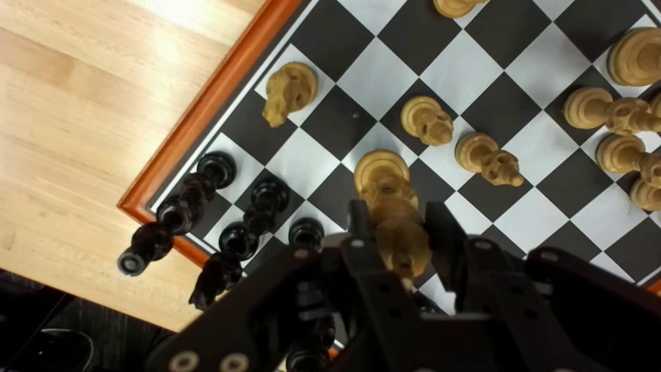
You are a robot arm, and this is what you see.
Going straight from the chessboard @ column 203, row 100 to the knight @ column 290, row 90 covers 104mm.
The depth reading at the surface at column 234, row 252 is 258mm.
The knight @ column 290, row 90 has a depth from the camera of 196mm.
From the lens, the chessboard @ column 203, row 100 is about 271mm away.
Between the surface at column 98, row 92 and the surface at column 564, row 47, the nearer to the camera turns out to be the surface at column 564, row 47.
